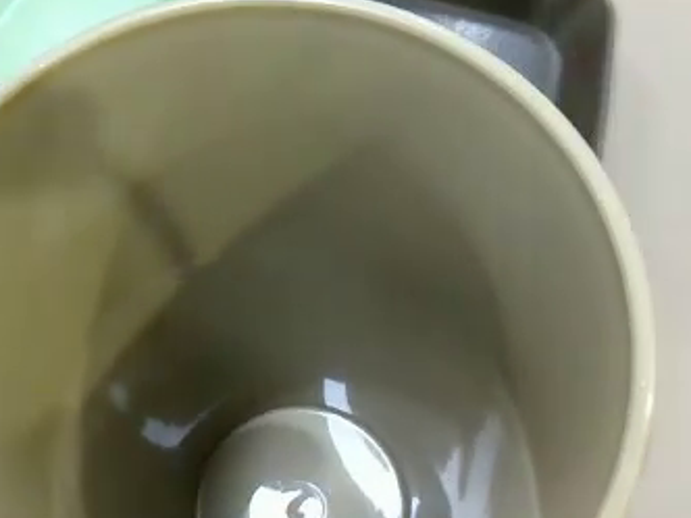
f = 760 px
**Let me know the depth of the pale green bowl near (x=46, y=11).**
10.7 inches.

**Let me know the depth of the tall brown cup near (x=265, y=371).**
7.1 inches.

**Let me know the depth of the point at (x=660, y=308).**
10.6 inches.

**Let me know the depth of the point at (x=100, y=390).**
5.9 inches.

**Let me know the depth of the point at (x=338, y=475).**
7.2 inches.

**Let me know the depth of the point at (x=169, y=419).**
6.7 inches.

